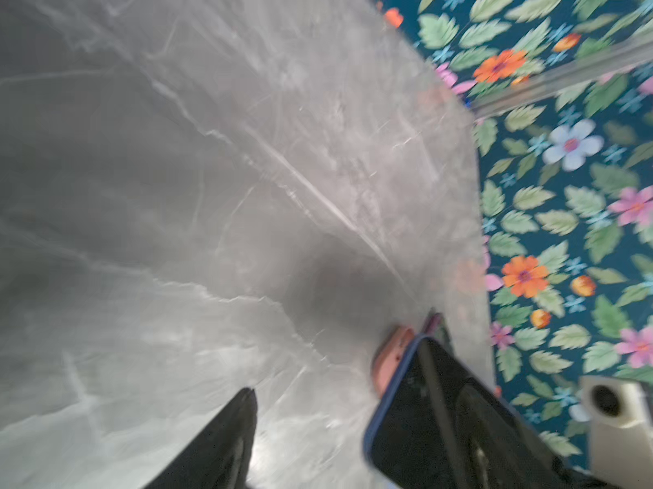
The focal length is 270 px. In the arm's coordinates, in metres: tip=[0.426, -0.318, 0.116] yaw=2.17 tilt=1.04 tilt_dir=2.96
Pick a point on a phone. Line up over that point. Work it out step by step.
Phone: pixel (433, 455)
Going straight down, the gripper lands at: (220, 366)
Error right in the picture ≈ 0.065 m
Error up in the picture ≈ -0.038 m
Picture right, in the arm's axes = (cos(yaw), sin(yaw)) = (cos(2.17), sin(2.17)) = (-0.564, 0.826)
Picture up, in the arm's axes = (-sin(yaw), cos(yaw)) = (-0.826, -0.564)
Move = error right × picture right + error up × picture up = 0.065 × (-0.564, 0.826) + (-0.038) × (-0.826, -0.564) = (-0.005, 0.075) m
Target = tip + move = (0.426, -0.318) + (-0.005, 0.075) = (0.421, -0.243) m
Length of the move = √((-0.005)² + 0.075²) = 0.075 m
Lined up before moving (within 0.02 m)? 0.075 ≥ 0.02, so no
